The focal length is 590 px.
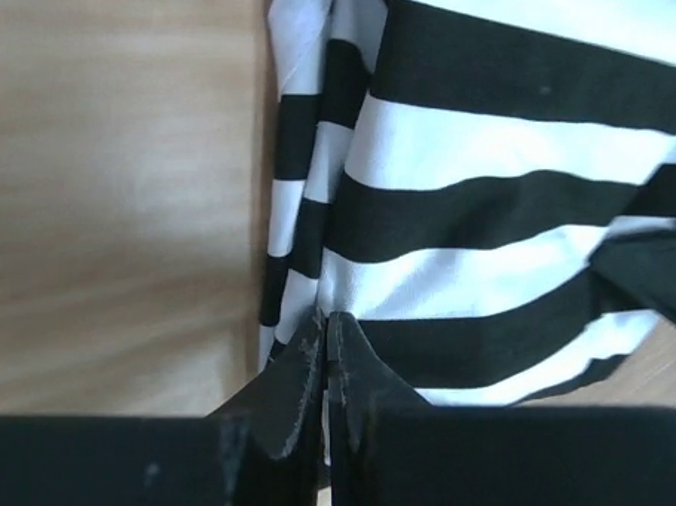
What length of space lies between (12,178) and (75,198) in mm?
12

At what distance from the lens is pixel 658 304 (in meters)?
0.211

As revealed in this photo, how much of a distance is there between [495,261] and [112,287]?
110 millimetres

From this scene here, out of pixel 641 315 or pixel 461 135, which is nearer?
pixel 461 135

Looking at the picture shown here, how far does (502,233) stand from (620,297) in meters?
0.077

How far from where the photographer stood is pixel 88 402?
5.17 inches

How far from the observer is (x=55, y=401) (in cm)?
12.7

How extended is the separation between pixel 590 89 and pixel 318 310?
10.4 centimetres

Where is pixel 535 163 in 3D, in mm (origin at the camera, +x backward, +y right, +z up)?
(-175, 59, 27)

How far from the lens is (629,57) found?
168mm

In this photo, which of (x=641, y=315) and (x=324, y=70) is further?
(x=641, y=315)

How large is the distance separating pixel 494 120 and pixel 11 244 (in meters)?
0.119

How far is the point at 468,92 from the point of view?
14.6cm

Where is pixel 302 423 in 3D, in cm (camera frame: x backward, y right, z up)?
(-7.7, -0.5, -2.2)

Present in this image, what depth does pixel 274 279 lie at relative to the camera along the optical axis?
0.150m

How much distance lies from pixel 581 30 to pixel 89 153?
129 mm

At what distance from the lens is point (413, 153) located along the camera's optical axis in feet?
0.466

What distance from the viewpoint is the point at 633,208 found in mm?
213

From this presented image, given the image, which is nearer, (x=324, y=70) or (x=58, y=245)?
(x=58, y=245)

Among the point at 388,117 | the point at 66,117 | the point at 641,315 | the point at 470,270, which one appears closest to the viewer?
the point at 66,117

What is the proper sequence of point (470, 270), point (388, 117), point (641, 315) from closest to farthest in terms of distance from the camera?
1. point (388, 117)
2. point (470, 270)
3. point (641, 315)

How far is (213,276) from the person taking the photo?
143 mm

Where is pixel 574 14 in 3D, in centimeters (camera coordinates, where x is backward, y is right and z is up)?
(-15.2, 6.2, 6.3)
